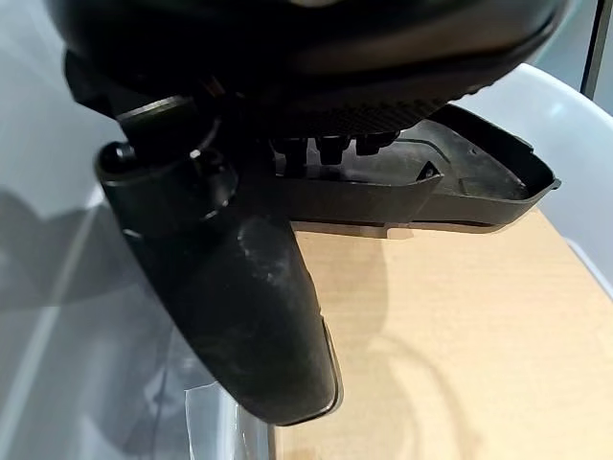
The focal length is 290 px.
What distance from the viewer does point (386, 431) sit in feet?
0.39

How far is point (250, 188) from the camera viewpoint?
5.9 centimetres

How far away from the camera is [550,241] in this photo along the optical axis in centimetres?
21.5

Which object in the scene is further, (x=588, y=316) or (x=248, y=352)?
(x=588, y=316)

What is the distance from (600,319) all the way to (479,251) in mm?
78

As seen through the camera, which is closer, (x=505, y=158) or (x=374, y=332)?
(x=374, y=332)

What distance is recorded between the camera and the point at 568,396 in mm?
143

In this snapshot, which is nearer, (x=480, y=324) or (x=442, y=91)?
(x=442, y=91)

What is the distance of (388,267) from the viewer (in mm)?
180

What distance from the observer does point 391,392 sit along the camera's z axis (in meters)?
0.13

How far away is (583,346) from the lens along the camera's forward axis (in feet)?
0.53

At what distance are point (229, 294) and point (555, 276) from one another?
0.747 ft

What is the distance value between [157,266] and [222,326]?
1.9 centimetres

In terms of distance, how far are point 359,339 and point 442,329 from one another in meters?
0.05

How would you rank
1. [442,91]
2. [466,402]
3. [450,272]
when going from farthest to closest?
[450,272] > [466,402] > [442,91]

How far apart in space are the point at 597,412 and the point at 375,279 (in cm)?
12.4

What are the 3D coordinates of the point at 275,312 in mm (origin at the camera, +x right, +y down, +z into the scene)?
(-7, 17, 65)

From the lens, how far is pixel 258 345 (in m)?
0.07

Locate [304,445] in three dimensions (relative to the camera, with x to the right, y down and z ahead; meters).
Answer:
(-0.001, 0.079, 0.111)

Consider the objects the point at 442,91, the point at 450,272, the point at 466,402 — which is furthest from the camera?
the point at 450,272

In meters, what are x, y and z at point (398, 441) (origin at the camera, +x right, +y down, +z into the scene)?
(0.038, 0.082, 0.117)

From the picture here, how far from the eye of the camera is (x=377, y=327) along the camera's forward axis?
0.15m

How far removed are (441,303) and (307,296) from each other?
0.13 meters
